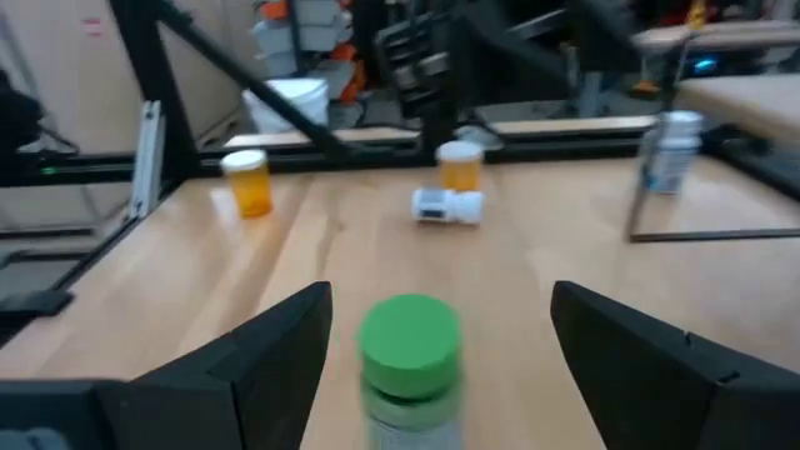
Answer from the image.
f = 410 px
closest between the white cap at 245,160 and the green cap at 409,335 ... green cap
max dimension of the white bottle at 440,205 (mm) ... 70
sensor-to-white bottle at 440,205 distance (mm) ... 408
